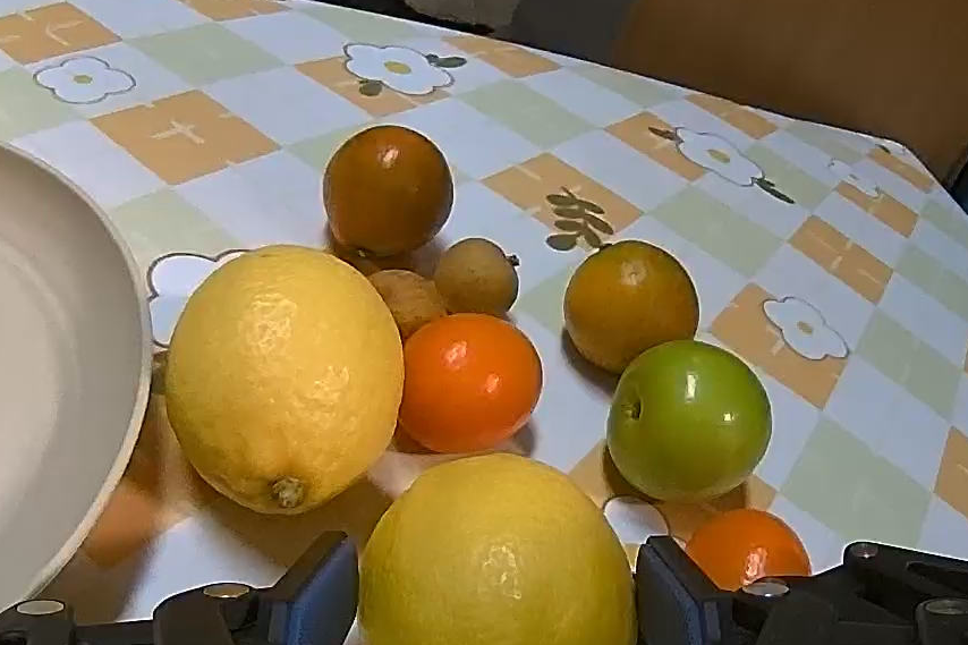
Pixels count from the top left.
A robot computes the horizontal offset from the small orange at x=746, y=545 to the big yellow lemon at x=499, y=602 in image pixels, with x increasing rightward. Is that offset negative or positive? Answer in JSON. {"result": "negative"}
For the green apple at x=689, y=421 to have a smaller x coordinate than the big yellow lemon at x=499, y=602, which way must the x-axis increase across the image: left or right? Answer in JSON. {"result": "left"}
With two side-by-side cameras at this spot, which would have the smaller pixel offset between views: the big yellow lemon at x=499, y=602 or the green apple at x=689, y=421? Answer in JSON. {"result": "the green apple"}
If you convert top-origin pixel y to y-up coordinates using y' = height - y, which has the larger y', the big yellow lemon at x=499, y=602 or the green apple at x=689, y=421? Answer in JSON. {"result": "the green apple"}
